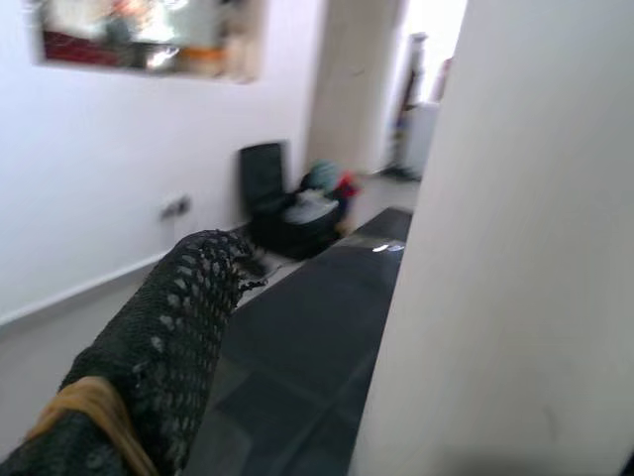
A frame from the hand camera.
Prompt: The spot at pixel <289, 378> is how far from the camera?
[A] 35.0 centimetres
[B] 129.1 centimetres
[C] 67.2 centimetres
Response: A

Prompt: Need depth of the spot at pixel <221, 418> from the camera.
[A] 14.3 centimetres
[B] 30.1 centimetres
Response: B

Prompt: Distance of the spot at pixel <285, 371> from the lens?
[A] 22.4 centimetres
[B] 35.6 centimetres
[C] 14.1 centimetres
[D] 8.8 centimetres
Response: B

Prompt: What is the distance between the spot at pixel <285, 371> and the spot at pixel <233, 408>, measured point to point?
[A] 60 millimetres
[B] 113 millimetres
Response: A

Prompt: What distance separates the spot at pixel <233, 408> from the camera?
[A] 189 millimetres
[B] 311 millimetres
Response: B

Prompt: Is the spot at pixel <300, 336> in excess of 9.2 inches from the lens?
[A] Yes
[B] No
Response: A

